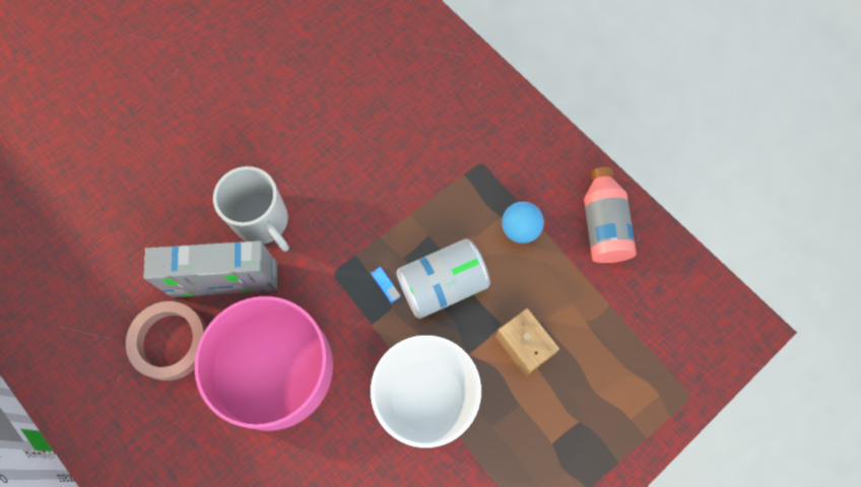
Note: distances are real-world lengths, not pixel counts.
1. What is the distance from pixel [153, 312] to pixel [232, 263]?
156mm
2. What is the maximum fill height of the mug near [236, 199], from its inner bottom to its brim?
83mm
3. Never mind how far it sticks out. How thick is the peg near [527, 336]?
9mm
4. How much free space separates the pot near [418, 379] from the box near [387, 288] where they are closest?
76mm
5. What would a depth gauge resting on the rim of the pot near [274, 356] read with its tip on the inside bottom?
66mm
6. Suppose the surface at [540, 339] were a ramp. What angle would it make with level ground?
0 deg
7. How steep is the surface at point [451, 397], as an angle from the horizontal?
0 deg
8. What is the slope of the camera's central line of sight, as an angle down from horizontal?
72 deg
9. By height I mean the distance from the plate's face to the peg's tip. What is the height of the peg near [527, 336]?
37mm
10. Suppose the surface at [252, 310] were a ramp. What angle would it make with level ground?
88 deg
